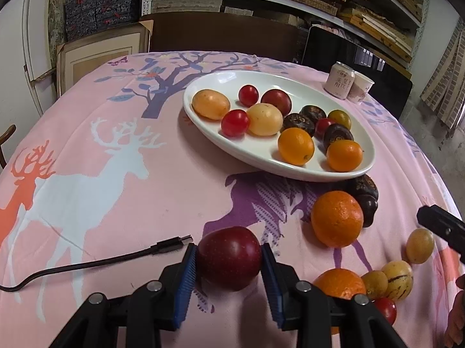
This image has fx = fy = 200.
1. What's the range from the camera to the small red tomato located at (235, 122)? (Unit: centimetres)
Roughly 18.7 centimetres.
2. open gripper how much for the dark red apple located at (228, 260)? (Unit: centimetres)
Approximately 3.7 centimetres.
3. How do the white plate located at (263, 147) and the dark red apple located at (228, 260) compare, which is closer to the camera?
It's the dark red apple.
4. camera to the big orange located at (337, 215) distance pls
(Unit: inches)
5.0 inches, roughly.
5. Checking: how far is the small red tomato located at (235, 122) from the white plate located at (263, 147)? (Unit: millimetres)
Just about 41 millimetres.
